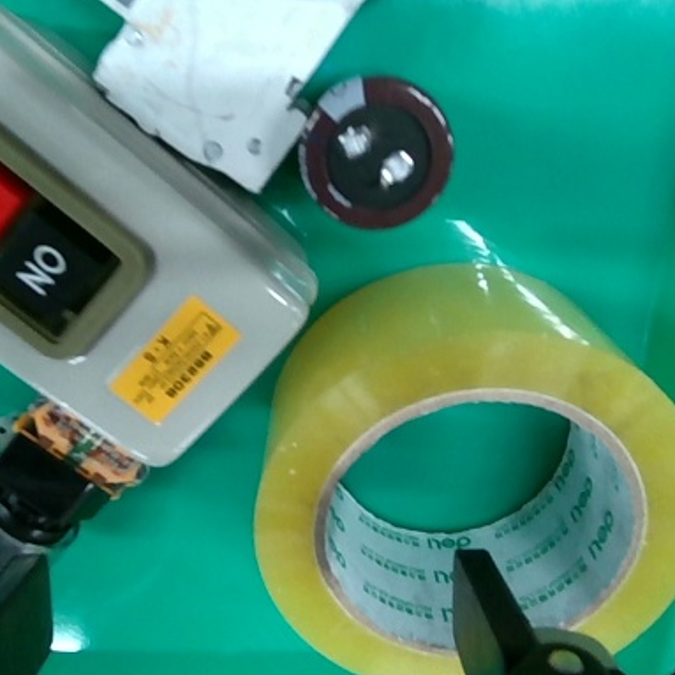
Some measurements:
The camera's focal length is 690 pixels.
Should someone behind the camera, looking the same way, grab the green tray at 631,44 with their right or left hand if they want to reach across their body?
left

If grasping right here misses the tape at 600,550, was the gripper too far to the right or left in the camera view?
left

